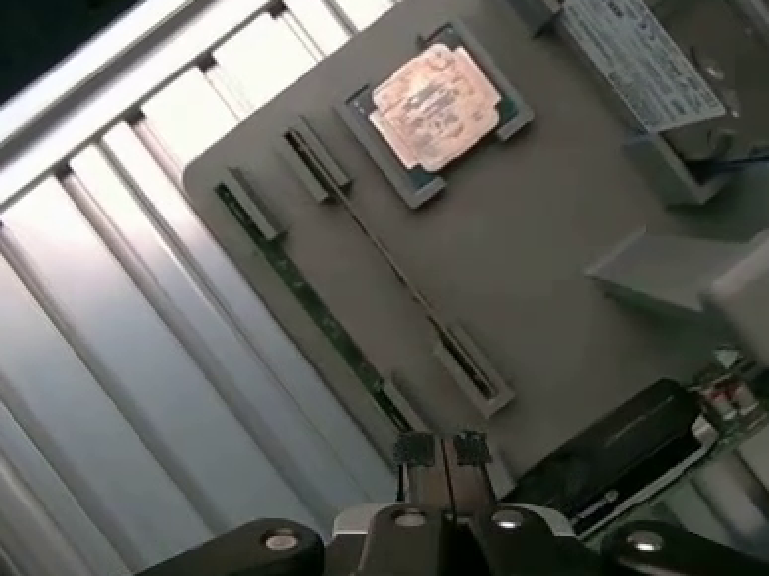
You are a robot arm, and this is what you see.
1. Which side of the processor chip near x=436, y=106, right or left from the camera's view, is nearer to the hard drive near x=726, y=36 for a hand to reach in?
right
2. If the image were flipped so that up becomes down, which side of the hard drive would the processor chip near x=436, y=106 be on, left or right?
left
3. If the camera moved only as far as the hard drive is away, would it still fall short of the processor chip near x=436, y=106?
yes
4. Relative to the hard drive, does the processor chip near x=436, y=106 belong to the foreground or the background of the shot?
the background
